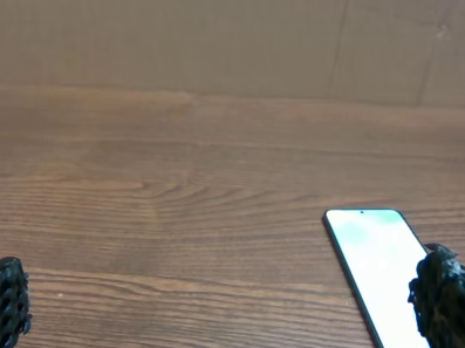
[request] how far till the fingertips are even with the phone
I need it in millimeters.
[reply] 180 mm
[request] Is the gripper to the left of the phone in the image? (yes/no)
[reply] yes
